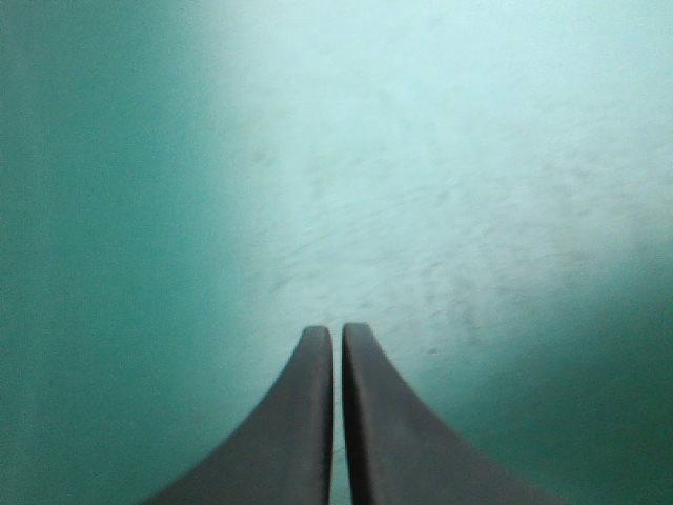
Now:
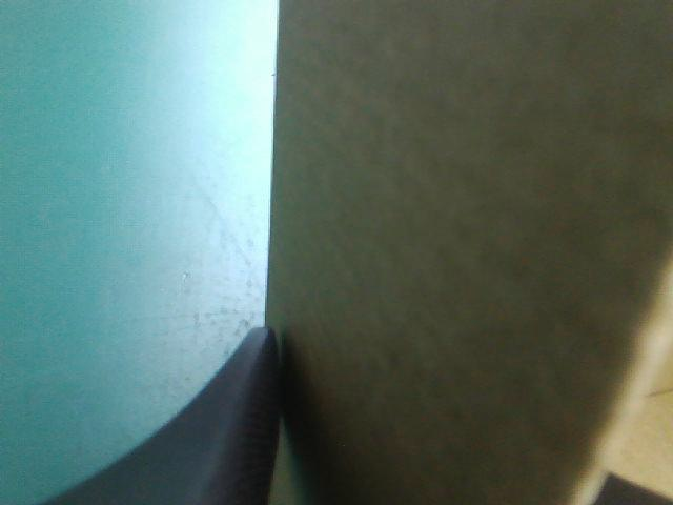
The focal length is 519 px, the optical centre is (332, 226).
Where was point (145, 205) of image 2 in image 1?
[341, 115]
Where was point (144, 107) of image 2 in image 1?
[315, 34]
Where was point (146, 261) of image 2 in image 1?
[357, 161]
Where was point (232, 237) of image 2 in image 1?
[424, 130]
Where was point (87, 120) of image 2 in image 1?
[272, 53]
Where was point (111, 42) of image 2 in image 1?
out of view
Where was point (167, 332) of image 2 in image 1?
[393, 217]
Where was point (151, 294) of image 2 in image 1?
[369, 187]
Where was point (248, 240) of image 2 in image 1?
[439, 131]
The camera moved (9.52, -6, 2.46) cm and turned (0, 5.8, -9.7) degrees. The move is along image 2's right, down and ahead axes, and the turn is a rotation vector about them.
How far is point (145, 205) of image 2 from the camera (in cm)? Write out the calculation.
Match in image 1: (341, 115)
Lens distortion: small
Corrected for the turn = (341, 115) rotated by (0, -5.8, 9.7) degrees = (307, 113)
Disparity in x = 307 − 145 = 162 px
Pixels from centre = 307 − 332 = -25 px
Depth = (focal length × move right − pixels from centre × move ahead) ÷ disparity = (519 × 9.52 − (-25) × 2.46) ÷ 162 = (4940.88 − (-61.5)) ÷ 162 = 5002.38 ÷ 162 = 30.9 cm
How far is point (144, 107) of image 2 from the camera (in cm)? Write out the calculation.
Match in image 1: (315, 34)
Lens distortion: small
Corrected for the turn = (315, 34) rotated by (0, -5.8, 9.7) degrees = (295, 28)
Disparity in x = 295 − 144 = 151 px
Pixels from centre = 295 − 332 = -37 px
Depth = (focal length × move right − pixels from centre × move ahead) ÷ disparity = (519 × 9.52 − (-37) × 2.46) ÷ 151 = (4940.88 − (-91.02)) ÷ 151 = 5031.9 ÷ 151 = 33.3 cm
